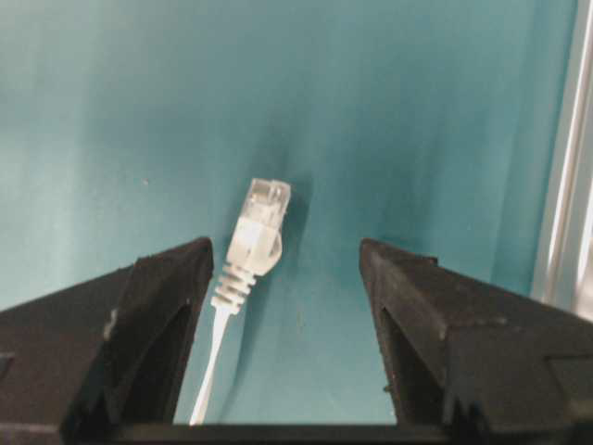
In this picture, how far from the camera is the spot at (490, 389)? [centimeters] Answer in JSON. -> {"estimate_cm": 7}
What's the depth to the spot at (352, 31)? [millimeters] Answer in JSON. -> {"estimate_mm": 173}
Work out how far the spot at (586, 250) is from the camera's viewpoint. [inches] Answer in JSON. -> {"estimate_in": 6}
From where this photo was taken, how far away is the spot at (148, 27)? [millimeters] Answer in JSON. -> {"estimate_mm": 176}
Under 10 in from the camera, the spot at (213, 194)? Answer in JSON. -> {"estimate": true}
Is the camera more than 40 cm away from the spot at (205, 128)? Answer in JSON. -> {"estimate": false}
